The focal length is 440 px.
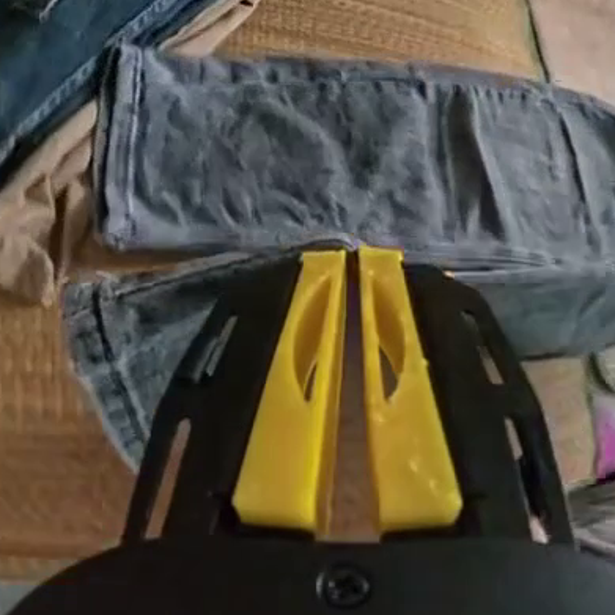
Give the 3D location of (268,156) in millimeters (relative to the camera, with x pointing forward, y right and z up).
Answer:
(409, -40, 143)

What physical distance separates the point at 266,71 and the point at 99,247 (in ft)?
0.783

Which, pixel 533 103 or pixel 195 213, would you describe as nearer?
pixel 195 213

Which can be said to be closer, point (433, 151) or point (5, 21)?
point (5, 21)

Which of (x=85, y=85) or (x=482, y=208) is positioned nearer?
(x=85, y=85)

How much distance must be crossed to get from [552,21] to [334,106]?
565 millimetres

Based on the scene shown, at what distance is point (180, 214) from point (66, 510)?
0.276 meters

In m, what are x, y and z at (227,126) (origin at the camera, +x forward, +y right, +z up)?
(0.396, -0.079, 0.169)

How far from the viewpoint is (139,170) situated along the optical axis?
1.199 feet

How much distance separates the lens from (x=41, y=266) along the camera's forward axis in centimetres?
33.5

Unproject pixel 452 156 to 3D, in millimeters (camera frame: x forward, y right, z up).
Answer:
(480, 169, 176)

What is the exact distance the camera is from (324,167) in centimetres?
42.8

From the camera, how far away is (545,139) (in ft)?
1.793

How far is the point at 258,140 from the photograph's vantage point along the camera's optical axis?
1.331 feet

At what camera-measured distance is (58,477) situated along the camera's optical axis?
0.336m

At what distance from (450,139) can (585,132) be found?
1.025 feet

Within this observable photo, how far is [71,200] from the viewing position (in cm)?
35.0

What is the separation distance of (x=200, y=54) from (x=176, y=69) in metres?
0.035

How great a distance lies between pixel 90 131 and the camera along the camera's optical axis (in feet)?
1.130

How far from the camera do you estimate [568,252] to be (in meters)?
0.542

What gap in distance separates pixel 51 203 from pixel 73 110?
8.1 centimetres
